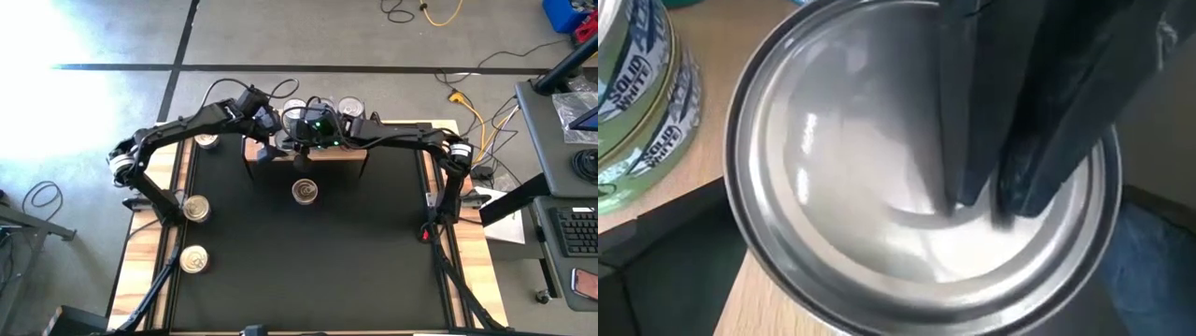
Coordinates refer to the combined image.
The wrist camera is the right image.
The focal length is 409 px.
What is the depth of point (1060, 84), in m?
0.081
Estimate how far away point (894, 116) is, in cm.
11.0
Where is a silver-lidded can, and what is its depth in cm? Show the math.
Location: (836, 173)
Endpoints: (754, 55), (1065, 303)
Size in the image = √((1065 − 754)² + (303 − 55)²) = 398 px
True size ≈ 9.8 cm
Distance = focal length × true size ÷ size in the image = 409 × 9.8 ÷ 398 = 10.1 cm
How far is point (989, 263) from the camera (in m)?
0.101
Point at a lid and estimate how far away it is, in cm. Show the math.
Location: (899, 223)
Endpoints: (754, 56), (1068, 303)
Size in the image = √((1068 − 754)² + (303 − 56)²) = 400 px
True size ≈ 9.9 cm
Distance = focal length × true size ÷ size in the image = 409 × 9.9 ÷ 400 = 10.1 cm
